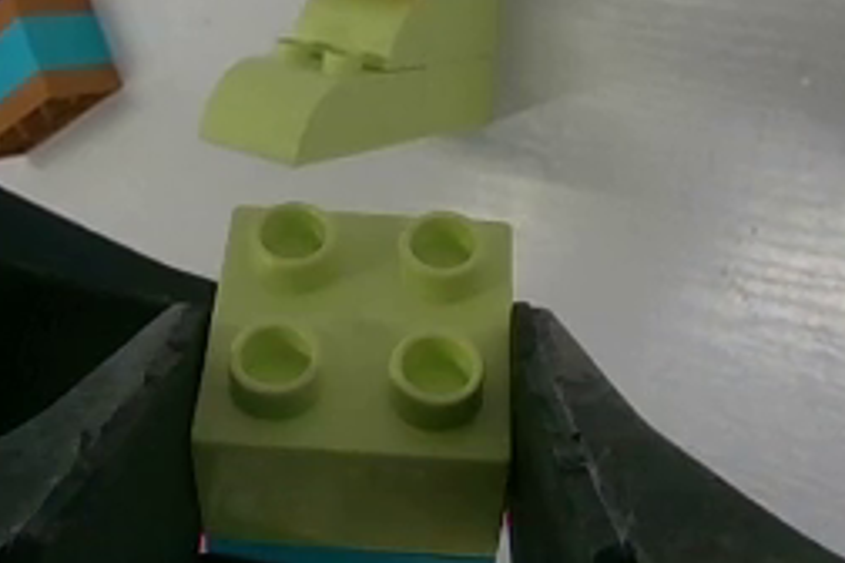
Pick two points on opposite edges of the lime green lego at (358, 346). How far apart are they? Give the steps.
Physical size ≈ 3.5 cm
Endpoints: (344, 548), (367, 217)
Size in the image = √((367 - 344)² + (548 - 217)²) = 332 px
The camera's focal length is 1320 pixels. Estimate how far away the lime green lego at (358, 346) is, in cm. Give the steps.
Depth = focal length × physical size / size in the image = 1320 × 3.5 / 332 = 13.9 cm
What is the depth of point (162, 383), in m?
0.117
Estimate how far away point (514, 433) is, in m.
0.125
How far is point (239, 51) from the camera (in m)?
0.412
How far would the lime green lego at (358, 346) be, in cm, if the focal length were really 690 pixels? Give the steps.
Depth = focal length × physical size / size in the image = 690 × 3.5 / 332 = 7.3 cm
